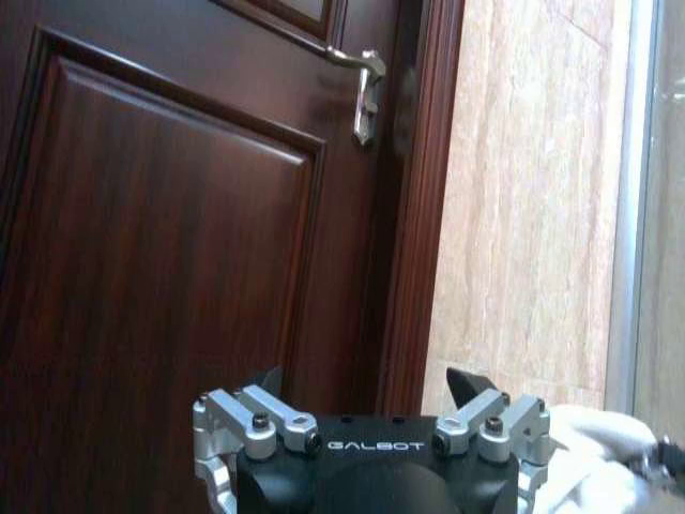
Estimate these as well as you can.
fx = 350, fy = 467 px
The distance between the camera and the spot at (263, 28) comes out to 25.0 inches.
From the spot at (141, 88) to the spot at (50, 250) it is 9.2 inches.
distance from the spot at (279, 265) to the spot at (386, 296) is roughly 7.8 inches
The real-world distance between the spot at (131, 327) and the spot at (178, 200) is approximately 6.7 inches.
